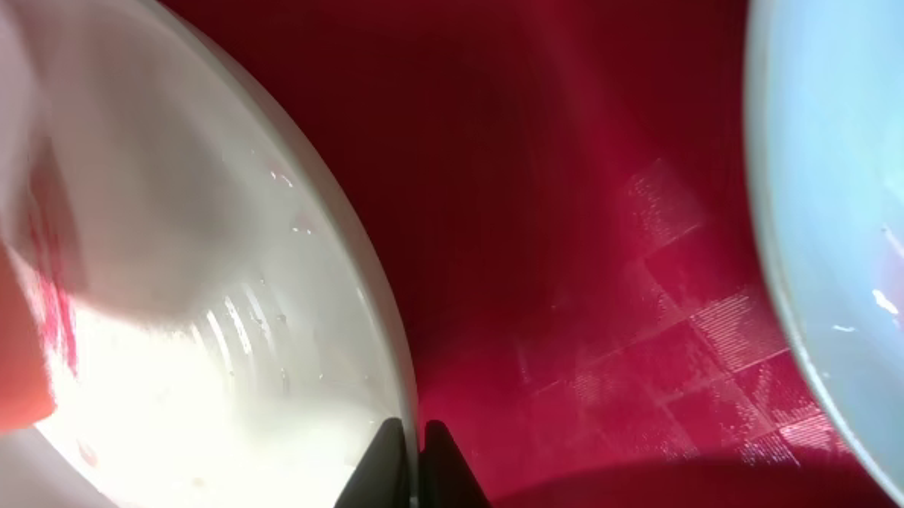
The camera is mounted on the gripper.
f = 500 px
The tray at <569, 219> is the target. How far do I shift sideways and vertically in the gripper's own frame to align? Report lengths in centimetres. right: 2.8 centimetres; up: 4.2 centimetres
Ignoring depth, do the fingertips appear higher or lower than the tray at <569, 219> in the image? lower
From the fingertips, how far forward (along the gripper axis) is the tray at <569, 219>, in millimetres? 10 millimetres
